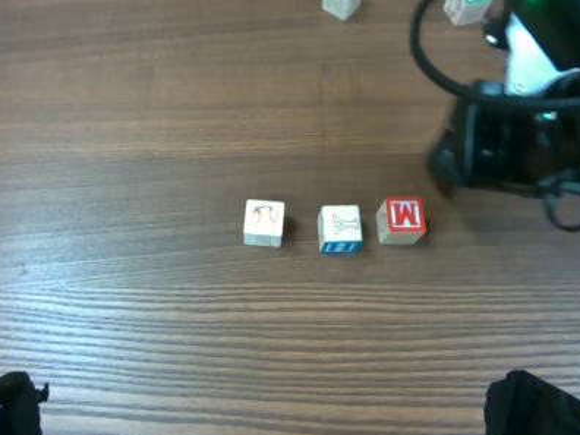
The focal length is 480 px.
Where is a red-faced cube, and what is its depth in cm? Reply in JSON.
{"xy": [402, 214], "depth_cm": 37.7}
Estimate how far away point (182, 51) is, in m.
0.47
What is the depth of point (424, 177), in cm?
42.3
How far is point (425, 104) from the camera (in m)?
0.45
